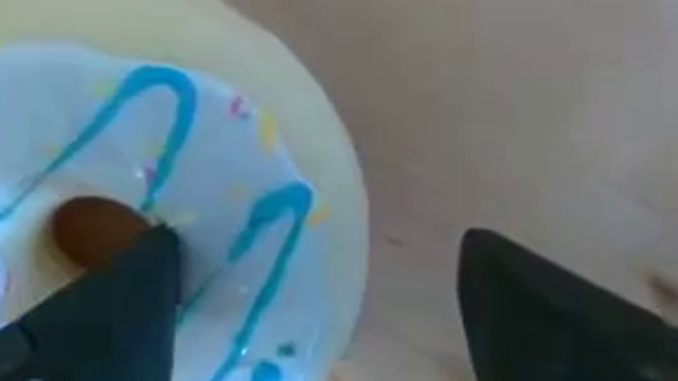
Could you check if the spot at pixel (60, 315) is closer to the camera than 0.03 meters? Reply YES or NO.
NO
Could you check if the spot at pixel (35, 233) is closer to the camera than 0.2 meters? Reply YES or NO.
YES
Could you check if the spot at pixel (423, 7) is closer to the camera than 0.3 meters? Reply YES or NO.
YES
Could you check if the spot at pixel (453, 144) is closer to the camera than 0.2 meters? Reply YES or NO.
YES
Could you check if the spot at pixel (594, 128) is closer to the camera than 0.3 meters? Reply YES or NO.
YES
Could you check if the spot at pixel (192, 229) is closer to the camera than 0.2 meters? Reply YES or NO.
YES
